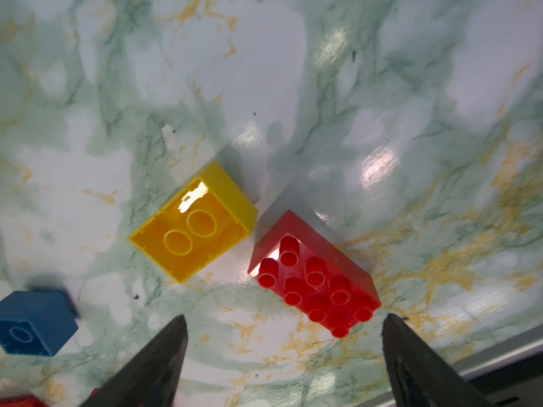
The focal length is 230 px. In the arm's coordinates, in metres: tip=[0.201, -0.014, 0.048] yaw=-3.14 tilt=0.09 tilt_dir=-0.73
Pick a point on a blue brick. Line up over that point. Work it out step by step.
Blue brick: at (30, 322)
Going straight down, the gripper lands at: (282, 294)
Offset right in the picture ≈ -0.142 m
Offset up in the picture ≈ -0.027 m
Picture right, in the arm's axes = (cos(yaw), sin(yaw)) = (cos(-3.14), sin(-3.14)) = (-1.000, -0.002)
Picture up, in the arm's axes = (-sin(yaw), cos(yaw)) = (0.002, -1.000)
Move = offset right · picture right + offset up · picture up = -0.142 · (-1.000, -0.002) + (-0.027) · (0.002, -1.000) = (0.142, 0.027) m
Target = tip + move = (0.201, -0.014) + (0.142, 0.027) = (0.343, 0.013) m
Distance to move = √(0.142² + 0.027²) = 0.145 m
Lined up to begin with (within 0.02 m)? 0.145 ≥ 0.02, so no
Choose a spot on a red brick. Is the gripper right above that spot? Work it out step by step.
Red brick: at (313, 281)
Going straight down, the gripper lands at: (282, 294)
Offset right in the picture ≈ 0.014 m
Offset up in the picture ≈ 0.009 m
Picture right, in the arm's axes = (cos(yaw), sin(yaw)) = (cos(-3.14), sin(-3.14)) = (-1.000, -0.002)
Picture up, in the arm's axes = (-sin(yaw), cos(yaw)) = (0.002, -1.000)
Move = offset right · picture right + offset up · picture up = 0.014 · (-1.000, -0.002) + 0.009 · (0.002, -1.000) = (-0.014, -0.009) m
Target = tip + move = (0.201, -0.014) + (-0.014, -0.009) = (0.187, -0.023) m
Distance to move = √((-0.014)² + (-0.009)²) = 0.017 m
Lined up (within 0.02 m)? 0.017 < 0.02, so yes
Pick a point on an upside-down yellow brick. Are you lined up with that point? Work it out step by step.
Upside-down yellow brick: at (193, 225)
Going straight down, the gripper lands at: (282, 294)
Offset right in the picture ≈ -0.039 m
Offset up in the picture ≈ 0.034 m
Picture right, in the arm's axes = (cos(yaw), sin(yaw)) = (cos(-3.14), sin(-3.14)) = (-1.000, -0.002)
Picture up, in the arm's axes = (-sin(yaw), cos(yaw)) = (0.002, -1.000)
Move = offset right · picture right + offset up · picture up = -0.039 · (-1.000, -0.002) + 0.034 · (0.002, -1.000) = (0.039, -0.034) m
Target = tip + move = (0.201, -0.014) + (0.039, -0.034) = (0.240, -0.048) m
Distance to move = √(0.039² + (-0.034)²) = 0.052 m
Lined up (within 0.02 m)? 0.052 ≥ 0.02, so no
